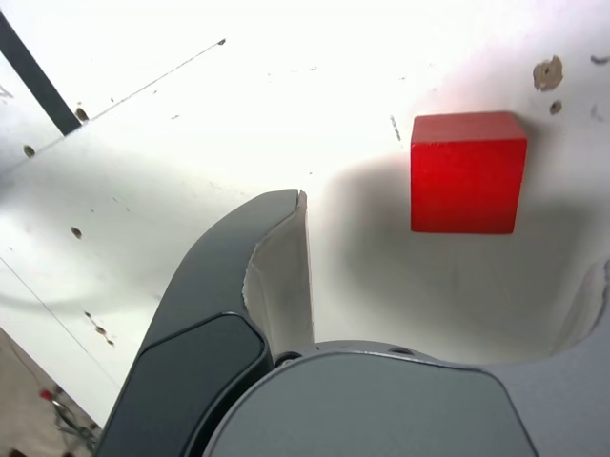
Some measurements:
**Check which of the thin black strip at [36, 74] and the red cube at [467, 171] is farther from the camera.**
The thin black strip is further.

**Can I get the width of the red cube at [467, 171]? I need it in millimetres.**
Looks like 40mm.

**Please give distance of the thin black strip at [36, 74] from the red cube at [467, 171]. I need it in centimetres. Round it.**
Just about 25cm.

